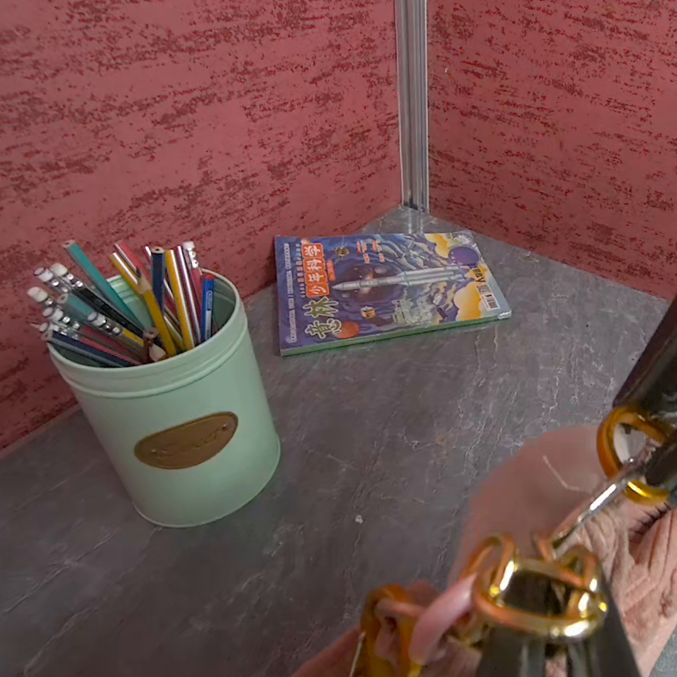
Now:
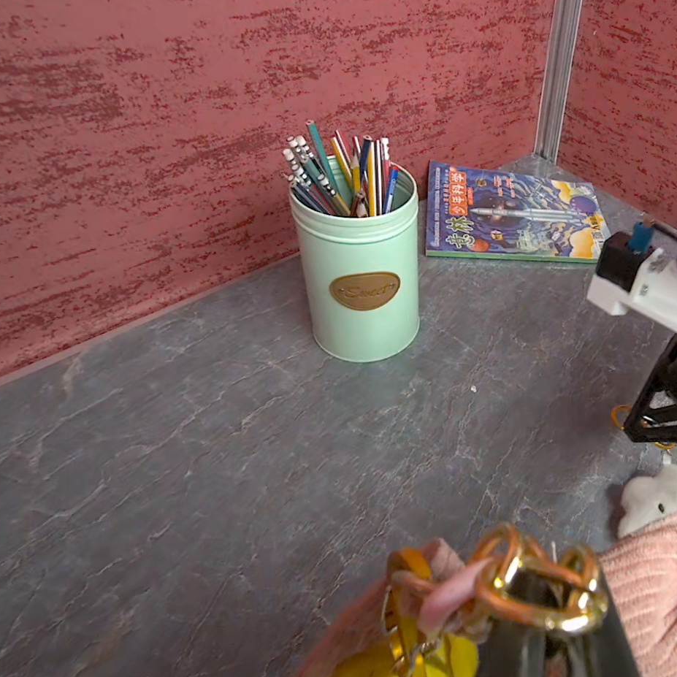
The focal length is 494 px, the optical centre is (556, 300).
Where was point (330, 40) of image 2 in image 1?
[102, 122]
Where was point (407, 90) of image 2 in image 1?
[228, 164]
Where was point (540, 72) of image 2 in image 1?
[394, 117]
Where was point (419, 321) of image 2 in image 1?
[280, 446]
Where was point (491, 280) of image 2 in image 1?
[367, 368]
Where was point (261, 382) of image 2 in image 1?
[53, 595]
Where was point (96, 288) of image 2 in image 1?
out of view
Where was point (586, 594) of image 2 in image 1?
on the gripper
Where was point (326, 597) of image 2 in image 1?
out of view
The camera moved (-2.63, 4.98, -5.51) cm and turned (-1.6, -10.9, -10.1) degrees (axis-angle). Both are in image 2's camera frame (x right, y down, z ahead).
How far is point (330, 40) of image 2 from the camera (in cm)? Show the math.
In image 1: (102, 122)
Lens distortion: small, but non-square pixels can throw off triangulation
Depth ≈ 53.2 cm
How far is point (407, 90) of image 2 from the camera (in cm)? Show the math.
In image 1: (228, 164)
Lens distortion: small, but non-square pixels can throw off triangulation
Depth ≈ 64.5 cm
